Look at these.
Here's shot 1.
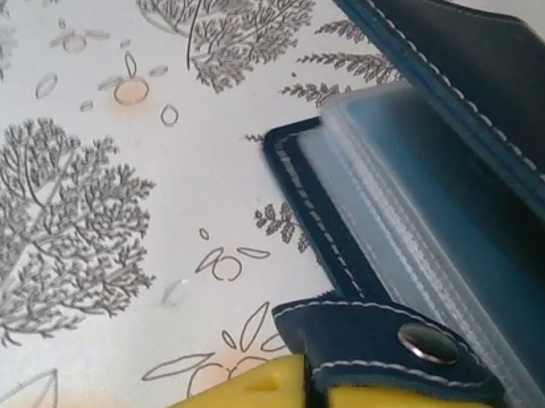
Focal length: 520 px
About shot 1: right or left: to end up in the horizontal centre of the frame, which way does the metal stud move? left
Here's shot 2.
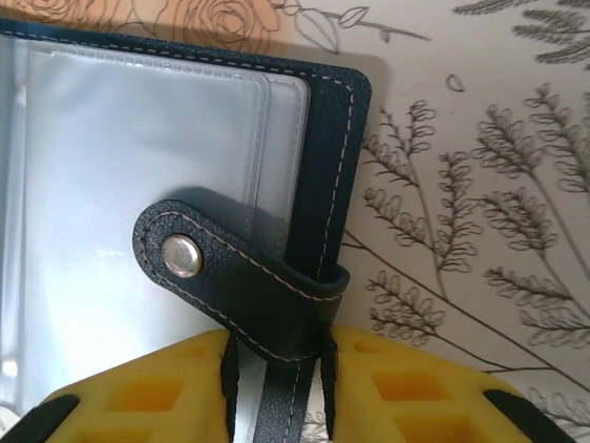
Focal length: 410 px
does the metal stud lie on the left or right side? left
